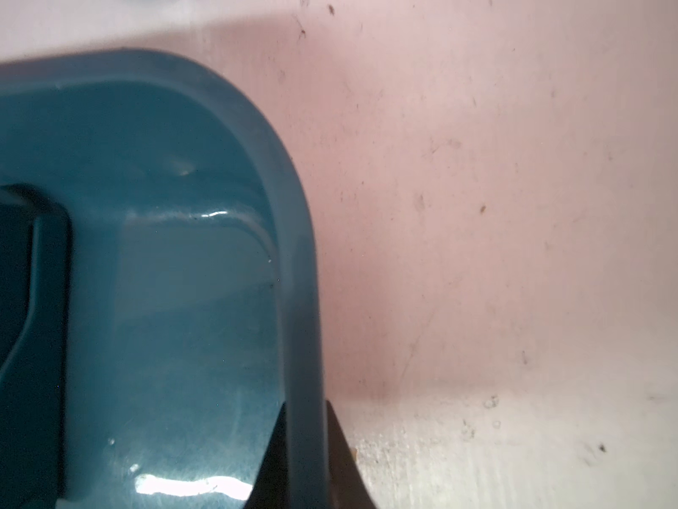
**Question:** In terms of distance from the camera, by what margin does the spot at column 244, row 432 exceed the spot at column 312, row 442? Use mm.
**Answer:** 59 mm.

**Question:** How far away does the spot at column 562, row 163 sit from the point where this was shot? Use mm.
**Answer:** 127 mm.

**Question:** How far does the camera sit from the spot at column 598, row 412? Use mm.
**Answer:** 122 mm.

